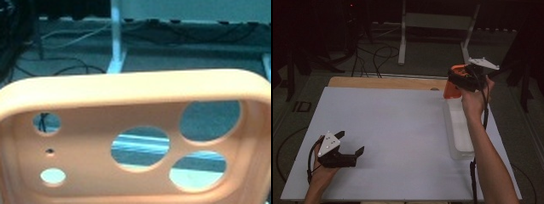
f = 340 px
What's the depth of the orange case at pixel <137, 192> in this frame? -> It's 9.3 cm away.
Range to pixel <93, 19>? -> Estimated at 215.5 cm.
How far away from the viewer does pixel <54, 90> sit? -> About 7.3 cm from the camera.
Which one is more in the foreground, pixel <133, 121> or pixel <151, 29>? -> The nearer one is pixel <133, 121>.
Next: pixel <165, 199> or pixel <105, 30>, which is closer to the camera? -> Pixel <165, 199> is closest.
Quick one: depth of pixel <243, 193>? -> Roughly 9.5 cm from the viewpoint.
